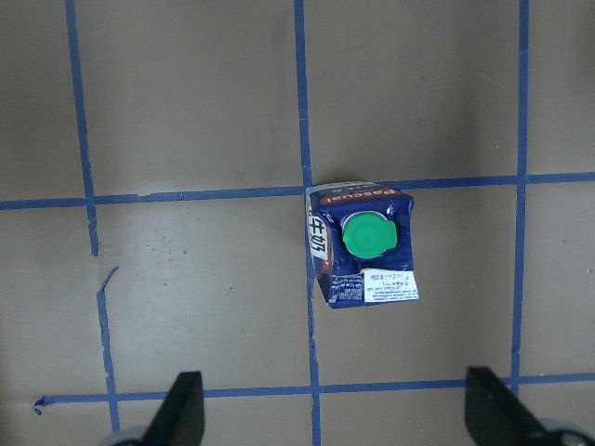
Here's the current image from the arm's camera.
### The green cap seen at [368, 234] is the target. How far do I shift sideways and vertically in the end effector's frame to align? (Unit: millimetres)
34 millimetres to the right, 35 millimetres up

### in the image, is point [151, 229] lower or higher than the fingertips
higher

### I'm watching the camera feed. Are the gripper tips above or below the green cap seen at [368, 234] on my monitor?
below

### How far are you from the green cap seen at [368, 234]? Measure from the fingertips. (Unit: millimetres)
roughly 145 millimetres

